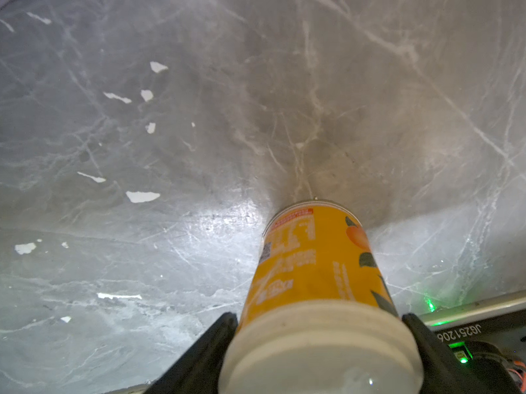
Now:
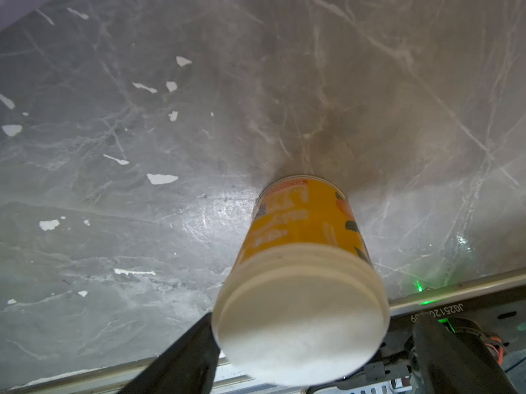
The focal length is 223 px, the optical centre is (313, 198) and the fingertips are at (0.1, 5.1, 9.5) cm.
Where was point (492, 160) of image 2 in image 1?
[511, 166]
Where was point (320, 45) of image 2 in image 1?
[311, 43]
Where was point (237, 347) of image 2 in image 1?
out of view
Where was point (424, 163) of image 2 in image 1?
[433, 172]
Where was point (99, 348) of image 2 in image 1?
[87, 375]
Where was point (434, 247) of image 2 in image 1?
[447, 263]
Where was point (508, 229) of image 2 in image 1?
out of view
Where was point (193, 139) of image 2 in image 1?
[173, 152]
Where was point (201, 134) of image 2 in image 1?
[183, 147]
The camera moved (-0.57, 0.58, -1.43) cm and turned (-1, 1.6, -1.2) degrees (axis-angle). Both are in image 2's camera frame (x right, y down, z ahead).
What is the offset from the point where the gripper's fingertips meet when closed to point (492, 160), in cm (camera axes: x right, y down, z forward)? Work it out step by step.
Match in image 1: (511, 166)
Lens distortion: small
Without the rotation = (511, 166) rotated by (1, -1.6, 1.2) degrees = (501, 167)
Disparity in x = 501 − 492 = 9 px, too small to triangulate
Depth ≈ 14.3 cm
Right of the camera = (x − centre x) × depth / focal length = (492 − 313) × 14.3 / 223 = 11.5 cm
Down from the camera = (y − centre y) × depth / focal length = (160 − 198) × 14.3 / 223 = -2.4 cm
Offset = (right, down, depth) − fingertips = (11.5, -2.4, 14.3) − (0.1, 5.1, 9.5) = (11.4, -7.5, 4.8) cm
Is that point where the fingertips would close? no
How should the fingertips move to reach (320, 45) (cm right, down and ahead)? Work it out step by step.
Match in image 1: (311, 43)
Lens distortion: small
Without the rotation = (311, 43) rotated by (1, -1.6, 1.2) degrees = (308, 37)
Disparity in x = 308 − 320 = -12 px
Pixels from centre = 308 − 313 = -5 px
Depth = (focal length × move right − pixels from centre × move ahead) / disparity = (223 × (-0.57) − (-5) × (-1.43)) / (-12) = (-127.11 − 7.15) / (-12) = -134.26 / (-12) = 11.2 cm
Right of the camera ≈ 0.3 cm
Down from the camera ≈ -7.2 cm
Offset = (right, down, depth) − fingertips = (0.3, -7.2, 11.2) − (0.1, 5.1, 9.5) = (0.2, -12.3, 1.7) cm
Is that point where the fingertips would close? no
